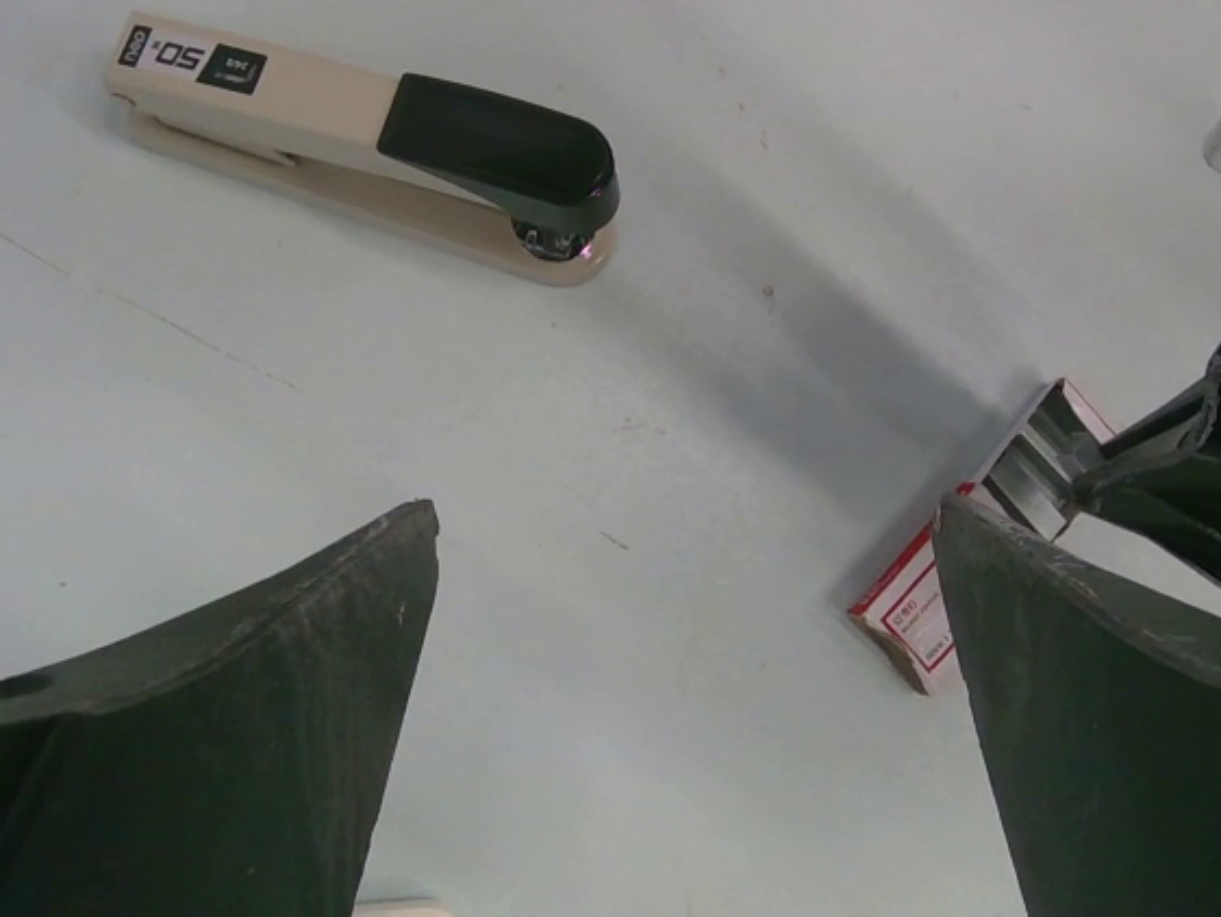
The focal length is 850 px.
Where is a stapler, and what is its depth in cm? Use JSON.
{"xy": [500, 179], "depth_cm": 23.2}
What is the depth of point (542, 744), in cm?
26.2
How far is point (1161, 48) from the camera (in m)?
0.377
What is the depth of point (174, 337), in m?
0.252
